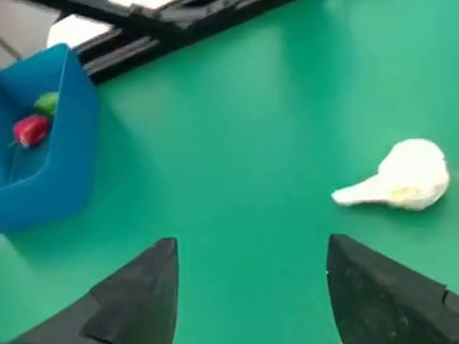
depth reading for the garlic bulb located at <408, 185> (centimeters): 25.4
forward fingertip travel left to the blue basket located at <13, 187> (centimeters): 23.3
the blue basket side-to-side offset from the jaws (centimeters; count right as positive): -17.5
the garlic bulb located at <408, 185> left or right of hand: right
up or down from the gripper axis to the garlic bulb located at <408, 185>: down
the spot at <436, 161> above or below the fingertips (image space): above
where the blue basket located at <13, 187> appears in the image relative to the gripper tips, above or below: above
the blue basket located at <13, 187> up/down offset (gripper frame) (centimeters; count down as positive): 7.1
